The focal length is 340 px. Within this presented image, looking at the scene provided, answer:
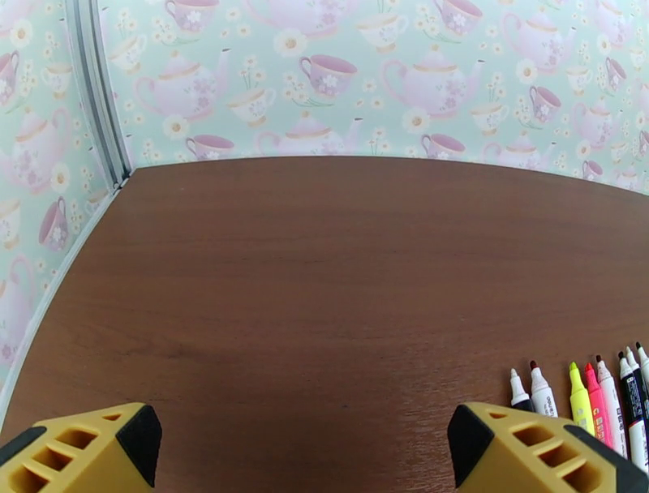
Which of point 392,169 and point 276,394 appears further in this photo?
point 392,169

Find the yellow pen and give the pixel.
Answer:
(580,401)

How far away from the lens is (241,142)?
429mm

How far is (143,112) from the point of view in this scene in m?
0.387

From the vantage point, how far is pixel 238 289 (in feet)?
0.830

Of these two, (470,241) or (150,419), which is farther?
(470,241)

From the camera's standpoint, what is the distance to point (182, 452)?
0.161 metres

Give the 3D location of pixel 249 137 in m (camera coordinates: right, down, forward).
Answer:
(-0.078, -0.156, 0.424)

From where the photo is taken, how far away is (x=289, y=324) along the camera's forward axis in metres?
0.229

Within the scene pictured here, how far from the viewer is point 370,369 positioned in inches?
7.97

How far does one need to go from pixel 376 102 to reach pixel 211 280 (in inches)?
11.63

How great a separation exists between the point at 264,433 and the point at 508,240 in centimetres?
27.3

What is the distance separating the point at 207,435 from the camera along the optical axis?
171 millimetres

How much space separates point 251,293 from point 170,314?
0.206 feet

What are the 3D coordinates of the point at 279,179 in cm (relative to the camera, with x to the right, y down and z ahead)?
(-3.2, -8.4, 36.6)

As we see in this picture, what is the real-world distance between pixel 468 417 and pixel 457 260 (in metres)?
0.210

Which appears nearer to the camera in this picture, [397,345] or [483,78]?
[397,345]

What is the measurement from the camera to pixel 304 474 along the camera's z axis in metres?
0.154
